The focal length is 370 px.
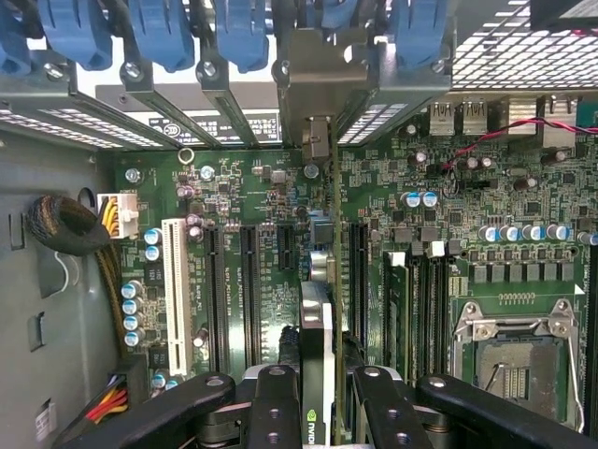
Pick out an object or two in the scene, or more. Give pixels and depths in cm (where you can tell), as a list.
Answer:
- gpu (315,323)
- green motherboard (234,187): 20.7 cm
- empty processor socket (511,360): 21.8 cm

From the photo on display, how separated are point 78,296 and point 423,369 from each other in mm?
193

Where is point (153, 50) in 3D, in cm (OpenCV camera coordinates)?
(-3.4, -4.2, 8.6)

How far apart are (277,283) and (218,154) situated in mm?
80

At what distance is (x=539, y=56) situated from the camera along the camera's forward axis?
131 mm

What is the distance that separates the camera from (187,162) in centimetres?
20.5

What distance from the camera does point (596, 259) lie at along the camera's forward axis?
21.5 centimetres

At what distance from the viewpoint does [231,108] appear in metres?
0.121

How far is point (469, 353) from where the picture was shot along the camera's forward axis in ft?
0.712

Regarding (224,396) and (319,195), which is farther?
(319,195)

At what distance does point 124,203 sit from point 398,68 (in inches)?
5.90

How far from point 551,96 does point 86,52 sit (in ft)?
0.650

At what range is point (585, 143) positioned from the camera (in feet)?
0.693

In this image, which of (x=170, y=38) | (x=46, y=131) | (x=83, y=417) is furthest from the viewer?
(x=83, y=417)

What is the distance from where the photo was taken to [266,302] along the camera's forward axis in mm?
213

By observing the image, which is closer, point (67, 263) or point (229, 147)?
point (67, 263)

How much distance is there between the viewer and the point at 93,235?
6.38 inches

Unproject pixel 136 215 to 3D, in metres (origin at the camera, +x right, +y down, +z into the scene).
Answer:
(-0.088, -0.007, 0.200)
